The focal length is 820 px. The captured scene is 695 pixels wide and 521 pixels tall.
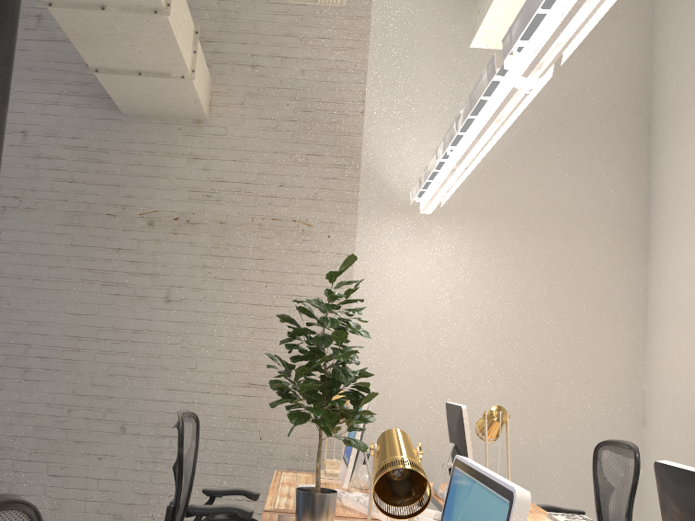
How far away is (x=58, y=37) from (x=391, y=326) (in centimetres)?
307

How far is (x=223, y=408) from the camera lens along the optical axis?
5.35 metres

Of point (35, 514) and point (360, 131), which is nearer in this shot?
point (35, 514)

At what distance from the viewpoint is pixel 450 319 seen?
18.1ft

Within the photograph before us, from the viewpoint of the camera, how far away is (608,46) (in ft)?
19.1

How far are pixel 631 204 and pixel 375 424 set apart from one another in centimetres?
230

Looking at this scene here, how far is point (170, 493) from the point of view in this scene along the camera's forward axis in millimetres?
5261

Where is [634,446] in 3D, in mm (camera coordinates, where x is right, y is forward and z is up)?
(1446, 4195, -938)

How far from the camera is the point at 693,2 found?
5240mm

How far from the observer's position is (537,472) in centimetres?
541

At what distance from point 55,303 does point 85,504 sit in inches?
52.5

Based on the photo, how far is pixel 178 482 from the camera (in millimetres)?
3749

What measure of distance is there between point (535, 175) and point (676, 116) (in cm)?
94

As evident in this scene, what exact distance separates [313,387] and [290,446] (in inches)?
95.2

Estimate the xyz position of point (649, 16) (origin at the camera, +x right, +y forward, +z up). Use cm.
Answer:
(212, 587, 172)

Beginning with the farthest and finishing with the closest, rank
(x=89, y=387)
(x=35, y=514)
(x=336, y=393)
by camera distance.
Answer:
(x=89, y=387) → (x=336, y=393) → (x=35, y=514)

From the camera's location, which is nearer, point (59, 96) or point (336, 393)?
point (336, 393)

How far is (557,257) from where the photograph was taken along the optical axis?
5600mm

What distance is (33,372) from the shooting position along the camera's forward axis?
17.4ft

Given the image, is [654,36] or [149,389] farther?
[654,36]

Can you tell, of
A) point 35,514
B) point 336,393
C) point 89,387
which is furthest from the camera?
point 89,387

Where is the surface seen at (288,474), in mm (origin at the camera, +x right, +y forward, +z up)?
(-340, 4649, -1226)

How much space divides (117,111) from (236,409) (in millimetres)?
2205
